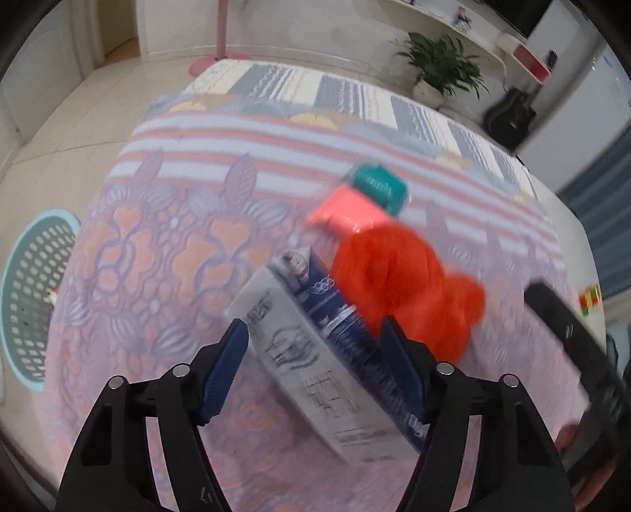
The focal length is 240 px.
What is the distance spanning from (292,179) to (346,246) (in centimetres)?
8.8

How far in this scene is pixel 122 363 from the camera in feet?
0.381

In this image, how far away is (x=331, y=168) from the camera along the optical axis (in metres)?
0.217

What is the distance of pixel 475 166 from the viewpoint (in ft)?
0.992

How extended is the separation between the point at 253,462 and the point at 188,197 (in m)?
0.203

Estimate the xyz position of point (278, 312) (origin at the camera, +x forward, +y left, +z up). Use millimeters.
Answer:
(118, 19, -26)

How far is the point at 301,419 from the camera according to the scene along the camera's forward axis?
13.3 cm

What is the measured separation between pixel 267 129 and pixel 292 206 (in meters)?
0.101

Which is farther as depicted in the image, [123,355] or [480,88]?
[480,88]

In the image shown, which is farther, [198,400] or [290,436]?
[290,436]

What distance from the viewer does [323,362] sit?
0.111 meters

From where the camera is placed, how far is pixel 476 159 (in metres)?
0.319

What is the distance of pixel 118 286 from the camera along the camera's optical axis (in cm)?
13.5

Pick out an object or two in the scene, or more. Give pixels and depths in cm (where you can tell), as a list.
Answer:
- flattened white-and-blue cardboard milk carton [292, 334]: 11.6 cm
- teal perforated basket [31, 291]

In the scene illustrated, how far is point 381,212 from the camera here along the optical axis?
187 millimetres

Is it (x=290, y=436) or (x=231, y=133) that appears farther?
(x=231, y=133)

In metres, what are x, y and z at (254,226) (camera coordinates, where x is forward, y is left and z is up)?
(0.177, 0.046, 0.025)

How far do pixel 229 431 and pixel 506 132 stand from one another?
7.122 feet
